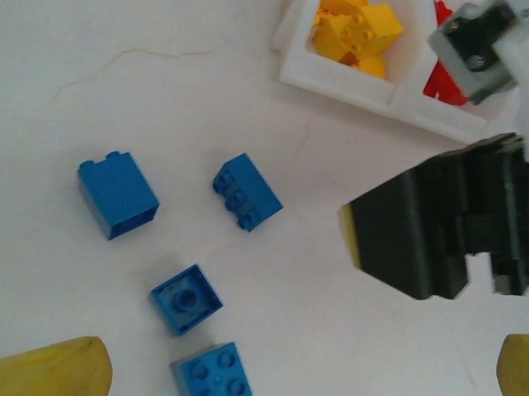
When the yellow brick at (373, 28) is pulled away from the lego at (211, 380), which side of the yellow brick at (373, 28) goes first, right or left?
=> Right.
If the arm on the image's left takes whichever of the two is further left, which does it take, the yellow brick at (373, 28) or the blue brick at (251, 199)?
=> The blue brick.
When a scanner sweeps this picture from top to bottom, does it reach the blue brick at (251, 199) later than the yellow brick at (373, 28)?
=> Yes.
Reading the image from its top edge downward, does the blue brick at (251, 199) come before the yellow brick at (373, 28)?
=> No.
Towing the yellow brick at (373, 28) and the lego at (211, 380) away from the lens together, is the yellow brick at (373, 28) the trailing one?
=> No.
